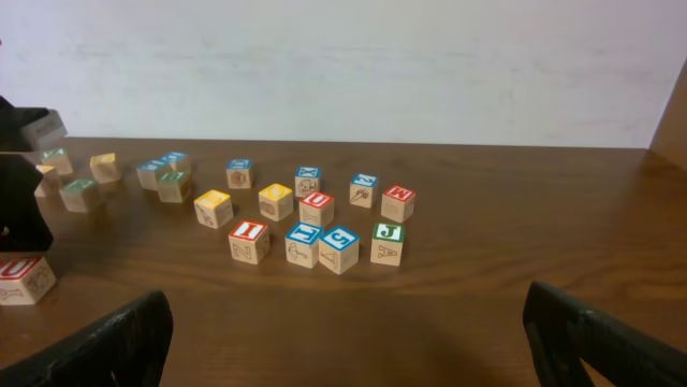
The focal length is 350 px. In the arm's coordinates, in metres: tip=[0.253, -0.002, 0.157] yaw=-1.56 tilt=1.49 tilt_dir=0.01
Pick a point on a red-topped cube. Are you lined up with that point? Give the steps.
Red-topped cube: pixel (22, 277)
Where the gripper would land if lowered straight down: below the picture
Gap right in the picture ~ -0.266 m
Gap up in the picture ~ 0.150 m
Picture right, in the arm's axes = (cos(yaw), sin(yaw)) = (cos(-1.56), sin(-1.56)) = (0.011, -1.000)
Picture up, in the arm's axes = (-sin(yaw), cos(yaw)) = (1.000, 0.011)
Move = gap right * picture right + gap up * picture up = -0.266 * (0.011, -1.000) + 0.150 * (1.000, 0.011) = (0.147, 0.268) m
Target = tip + move = (0.253, -0.002) + (0.147, 0.268) = (0.400, 0.266) m
Distance to move = sqrt(0.147**2 + 0.268**2) = 0.306 m
Lined up (within 0.02 m)? 0.306 >= 0.02, so no
